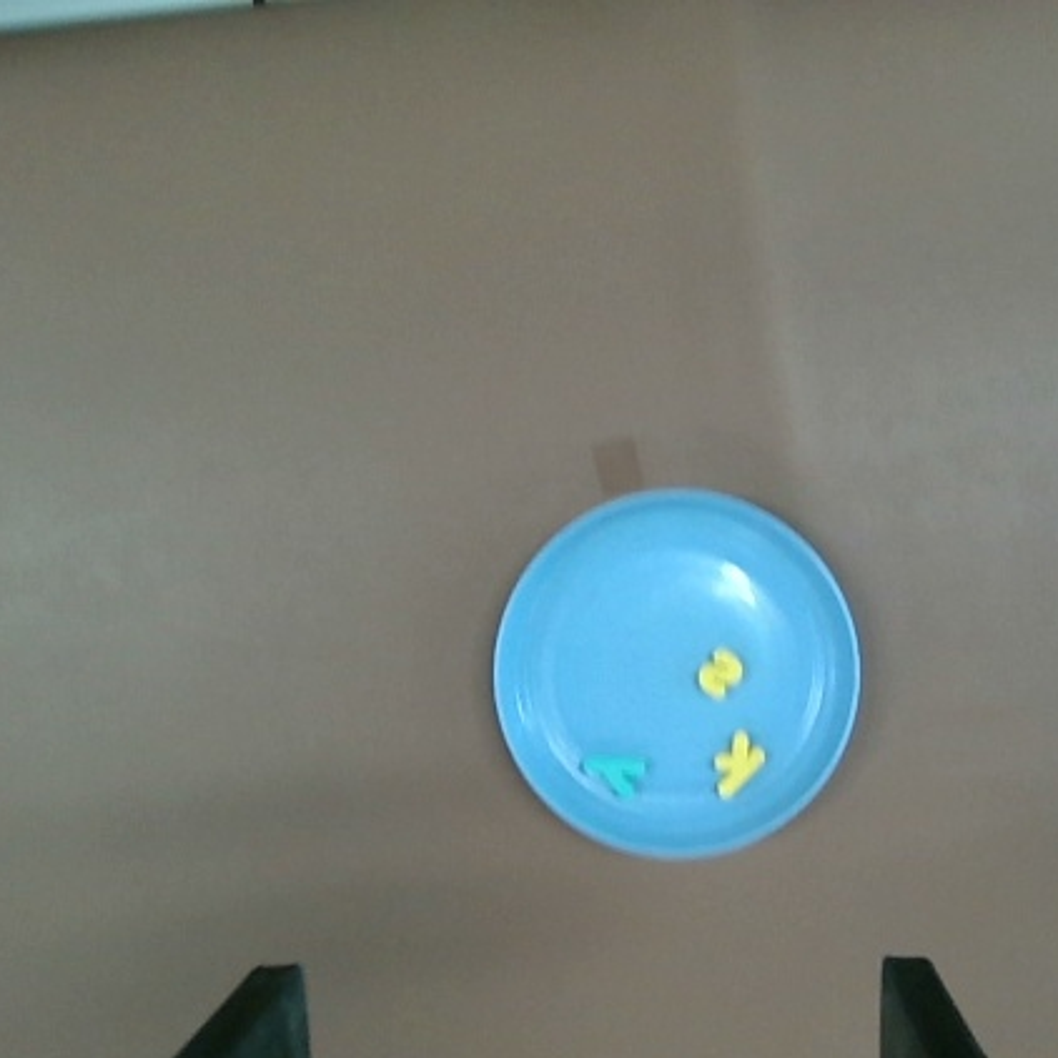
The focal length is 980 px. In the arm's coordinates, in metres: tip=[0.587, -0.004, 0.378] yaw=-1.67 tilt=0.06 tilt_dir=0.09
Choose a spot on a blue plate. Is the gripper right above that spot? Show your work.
Blue plate: at (602, 630)
Where the gripper would land: (650, 703)
Offset right in the picture ≈ -0.025 m
Offset up in the picture ≈ 0.041 m
Picture right, in the arm's axes = (cos(yaw), sin(yaw)) = (cos(-1.67), sin(-1.67)) = (-0.099, -0.995)
Picture up, in the arm's axes = (-sin(yaw), cos(yaw)) = (0.995, -0.099)
Move = offset right × picture right + offset up × picture up = -0.025 × (-0.099, -0.995) + 0.041 × (0.995, -0.099) = (0.043, 0.021) m
Target = tip + move = (0.587, -0.004) + (0.043, 0.021) = (0.630, 0.017) m
Length of the move = √(0.043² + 0.021²) = 0.048 m
Lined up (within 0.02 m)? 0.048 ≥ 0.02, so no
